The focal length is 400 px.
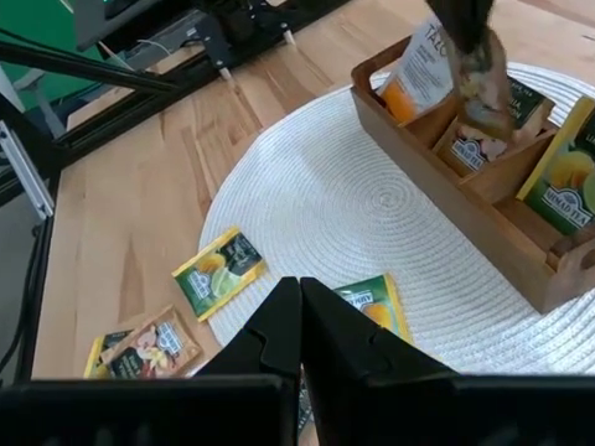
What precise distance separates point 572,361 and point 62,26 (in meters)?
3.168

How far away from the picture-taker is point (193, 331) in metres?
0.339

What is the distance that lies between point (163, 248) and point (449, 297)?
11.09 inches

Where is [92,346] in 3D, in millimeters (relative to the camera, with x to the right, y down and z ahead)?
(-195, 117, 364)

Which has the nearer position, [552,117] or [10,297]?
[552,117]

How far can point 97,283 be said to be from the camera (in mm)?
420

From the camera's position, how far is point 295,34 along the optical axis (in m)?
0.603

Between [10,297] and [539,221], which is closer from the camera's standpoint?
[539,221]

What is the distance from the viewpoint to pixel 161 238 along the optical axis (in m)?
0.426

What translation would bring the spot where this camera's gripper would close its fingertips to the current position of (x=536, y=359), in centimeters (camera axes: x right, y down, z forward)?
(13.5, 6.0, 13.1)

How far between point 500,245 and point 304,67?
37.0 centimetres

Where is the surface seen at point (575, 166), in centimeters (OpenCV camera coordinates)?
(17.2, -3.5, 26.2)

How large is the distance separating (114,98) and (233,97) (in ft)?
0.833

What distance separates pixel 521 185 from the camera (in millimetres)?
303

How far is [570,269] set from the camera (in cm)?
22.9

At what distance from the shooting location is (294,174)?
413mm

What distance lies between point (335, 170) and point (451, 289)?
16.4 cm

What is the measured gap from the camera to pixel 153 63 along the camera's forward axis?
742mm

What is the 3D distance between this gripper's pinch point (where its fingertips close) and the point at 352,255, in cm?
22.3

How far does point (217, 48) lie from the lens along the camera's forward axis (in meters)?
0.607

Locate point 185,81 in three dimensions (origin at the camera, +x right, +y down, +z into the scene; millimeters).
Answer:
(-172, -216, 599)

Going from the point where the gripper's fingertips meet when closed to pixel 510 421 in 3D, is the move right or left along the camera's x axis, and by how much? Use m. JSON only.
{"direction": "right", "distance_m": 0.017}

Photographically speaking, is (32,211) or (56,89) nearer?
(32,211)

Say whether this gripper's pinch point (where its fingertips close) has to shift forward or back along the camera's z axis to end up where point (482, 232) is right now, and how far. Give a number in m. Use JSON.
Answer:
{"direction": "forward", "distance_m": 0.165}

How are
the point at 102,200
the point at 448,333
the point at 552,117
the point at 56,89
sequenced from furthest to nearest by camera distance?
the point at 56,89, the point at 102,200, the point at 552,117, the point at 448,333

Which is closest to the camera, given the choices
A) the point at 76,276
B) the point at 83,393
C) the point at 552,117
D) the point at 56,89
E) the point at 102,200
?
the point at 83,393
